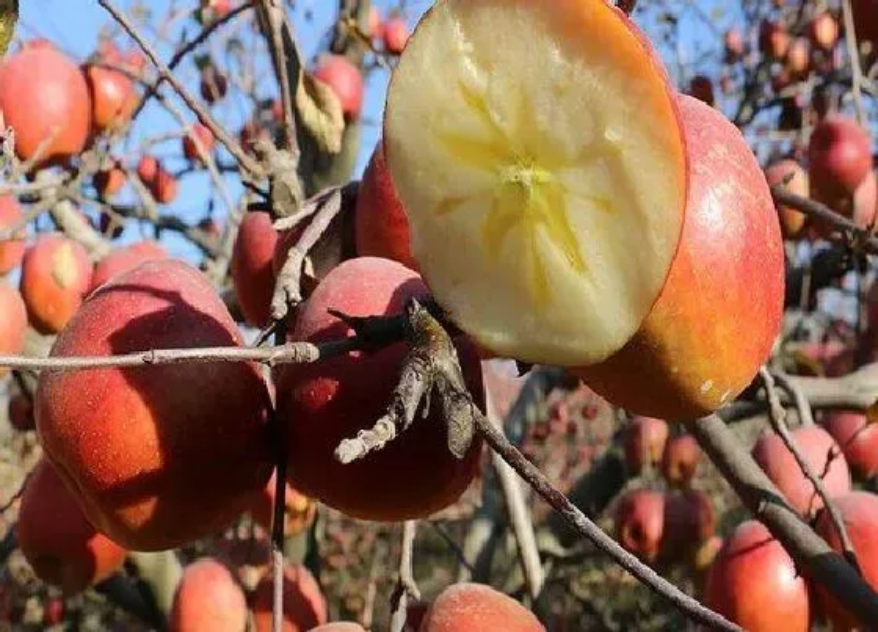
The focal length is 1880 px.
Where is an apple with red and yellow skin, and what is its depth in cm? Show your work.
Pixel: (707, 287)
Edges: (673, 416), (742, 137)
Size in pixels = √((742 − 673)² + (416 − 137)²) = 287 px
Real size ≈ 7.6 cm
Distance from the camera = focal length × real size / size in pixels = 1880 × 7.6 / 287 = 49.8 cm
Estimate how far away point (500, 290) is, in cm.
47.9
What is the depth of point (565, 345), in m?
0.47
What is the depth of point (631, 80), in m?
0.46
